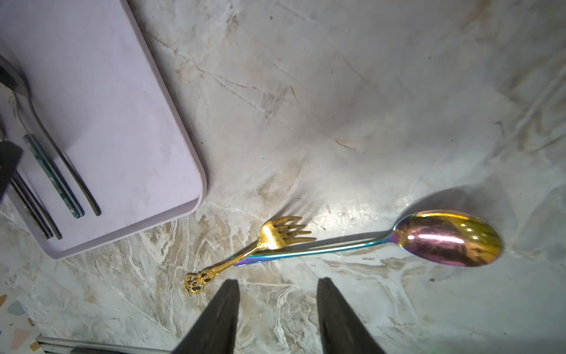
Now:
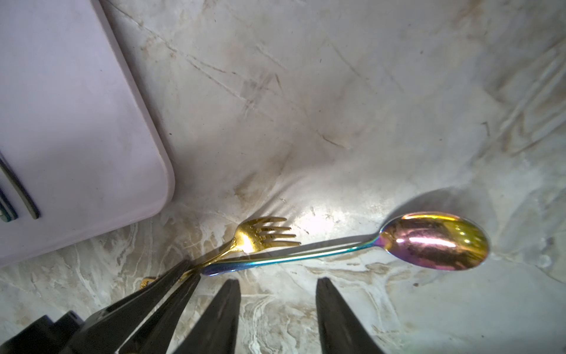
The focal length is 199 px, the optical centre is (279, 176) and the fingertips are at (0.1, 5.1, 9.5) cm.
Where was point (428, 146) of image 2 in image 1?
[440, 147]
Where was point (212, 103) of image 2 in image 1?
[236, 114]
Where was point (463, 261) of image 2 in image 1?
[476, 259]
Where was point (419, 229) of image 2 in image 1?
[432, 226]
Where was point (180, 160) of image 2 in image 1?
[210, 165]
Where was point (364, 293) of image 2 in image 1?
[380, 286]
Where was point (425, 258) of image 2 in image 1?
[440, 255]
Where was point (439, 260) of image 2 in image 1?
[454, 257]
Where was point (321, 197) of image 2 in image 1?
[336, 196]
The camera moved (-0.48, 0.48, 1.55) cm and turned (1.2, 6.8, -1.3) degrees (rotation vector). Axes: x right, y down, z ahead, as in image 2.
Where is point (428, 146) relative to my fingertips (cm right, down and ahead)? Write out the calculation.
Match in image 1: (440, 147)
Lens distortion: small
Corrected for the turn = (440, 147) rotated by (-1.2, -6.8, 1.3) degrees = (404, 157)
Shift in x = 404 - 428 = -24 px
Pixels from centre = 404 - 279 = 125 px
Depth = (focal length · move right - pixels from centre · move ahead) / shift = (199 · (-0.48) - 125 · 1.55) / (-24) = (-95.52 - 193.75) / (-24) = -289.27 / (-24) = 12.1 cm
Right of the camera = (x - centre x) · depth / focal length = (428 - 279) · 12.1 / 199 = 9.1 cm
Down from the camera = (y - centre y) · depth / focal length = (146 - 176) · 12.1 / 199 = -1.8 cm
Offset = (right, down, depth) - fingertips = (9.1, -1.8, 12.1) - (0.1, 5.1, 9.5) = (9.0, -6.9, 2.6) cm
Is that point where the fingertips would close? no
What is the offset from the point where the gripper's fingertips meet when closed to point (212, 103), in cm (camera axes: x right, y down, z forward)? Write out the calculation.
Match in image 1: (236, 114)
Lens distortion: small, but non-square pixels can throw off triangulation
Estimated depth ≈ 14.6 cm
Right of the camera ≈ -4.9 cm
Down from the camera ≈ -5.0 cm
Offset = (right, down, depth) - fingertips = (-4.9, -5.0, 14.6) - (0.1, 5.1, 9.5) = (-5.0, -10.1, 5.1) cm
Is that point where the fingertips would close? no
